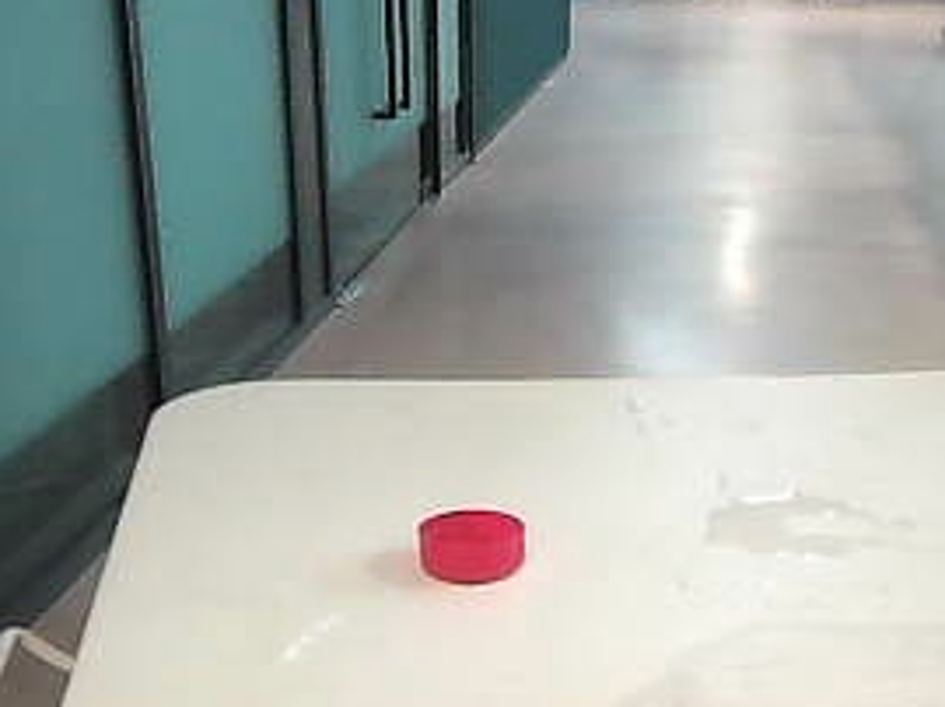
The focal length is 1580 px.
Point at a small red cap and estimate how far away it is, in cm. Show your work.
Pixel: (477, 544)
Opposite edges: (421, 546), (523, 546)
Size in pixels = 523 - 421 = 102 px
Actual size ≈ 3.1 cm
Depth = focal length * actual size / size in pixels = 1580 * 3.1 / 102 = 48.0 cm
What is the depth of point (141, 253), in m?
2.656
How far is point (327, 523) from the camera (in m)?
0.522
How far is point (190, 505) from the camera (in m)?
0.537
